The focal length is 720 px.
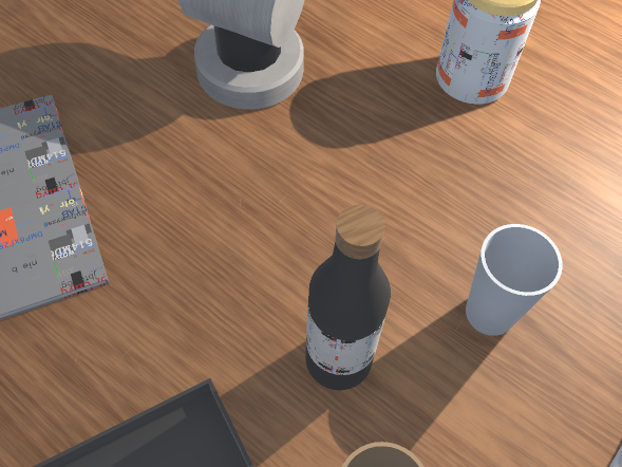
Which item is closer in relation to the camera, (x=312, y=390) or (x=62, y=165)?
(x=312, y=390)

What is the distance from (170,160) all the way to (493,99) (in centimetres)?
35.8

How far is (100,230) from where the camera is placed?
70.6cm

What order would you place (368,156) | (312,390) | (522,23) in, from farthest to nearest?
(368,156) → (522,23) → (312,390)

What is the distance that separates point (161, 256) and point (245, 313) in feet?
0.335

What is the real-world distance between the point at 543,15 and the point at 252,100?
0.382 m

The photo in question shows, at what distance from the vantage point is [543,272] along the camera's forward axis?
1.991 ft

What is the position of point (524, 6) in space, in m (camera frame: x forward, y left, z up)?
(0.682, -0.203, 0.216)

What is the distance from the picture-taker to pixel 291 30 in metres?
0.741

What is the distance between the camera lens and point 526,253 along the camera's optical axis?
61.7cm

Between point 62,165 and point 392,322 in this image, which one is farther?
point 62,165

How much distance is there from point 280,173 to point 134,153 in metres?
0.154

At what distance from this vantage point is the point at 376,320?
51.5cm

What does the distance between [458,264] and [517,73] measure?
26.7cm

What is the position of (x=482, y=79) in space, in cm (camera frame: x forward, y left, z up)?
(75.9, -18.1, 16.3)

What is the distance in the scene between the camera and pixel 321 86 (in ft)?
2.649

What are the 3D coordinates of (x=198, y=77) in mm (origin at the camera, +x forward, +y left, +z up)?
(799, 125, 173)

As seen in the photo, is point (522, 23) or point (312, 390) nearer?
point (312, 390)

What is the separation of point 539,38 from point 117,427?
63.7cm

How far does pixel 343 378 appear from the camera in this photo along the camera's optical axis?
60.5cm

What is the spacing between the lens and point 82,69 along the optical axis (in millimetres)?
811

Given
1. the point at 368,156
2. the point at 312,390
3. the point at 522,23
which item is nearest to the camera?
the point at 312,390

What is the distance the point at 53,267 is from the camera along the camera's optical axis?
0.672m
